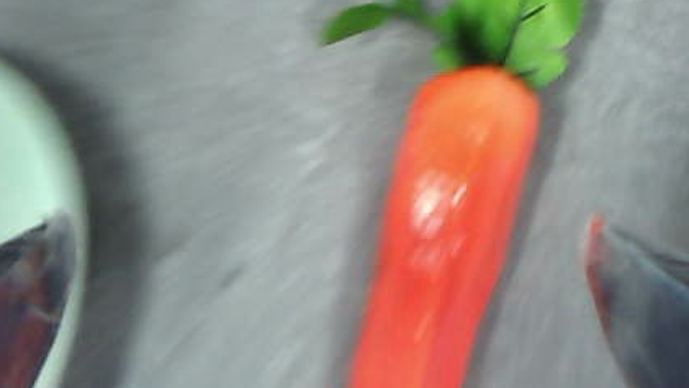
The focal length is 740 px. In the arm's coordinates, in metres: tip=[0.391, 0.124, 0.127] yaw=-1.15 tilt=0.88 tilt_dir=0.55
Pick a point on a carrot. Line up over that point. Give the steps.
Carrot: at (452, 244)
Spot straight below the gripper: (374, 320)
Error right in the image ~ 0.022 m
Error up in the image ~ 0.018 m
Image right, in the arm's axes = (cos(yaw), sin(yaw)) = (cos(-1.15), sin(-1.15)) = (0.408, -0.913)
Image up, in the arm's axes = (-sin(yaw), cos(yaw)) = (0.913, 0.408)
Move = error right * image right + error up * image up = 0.022 * (0.408, -0.913) + 0.018 * (0.913, 0.408) = (0.025, -0.013) m
Target = tip + move = (0.391, 0.124) + (0.025, -0.013) = (0.416, 0.111) m
Distance to move = sqrt(0.025**2 + (-0.013)**2) = 0.028 m
Lined up before the move (within 0.02 m)? 0.028 >= 0.02, so no
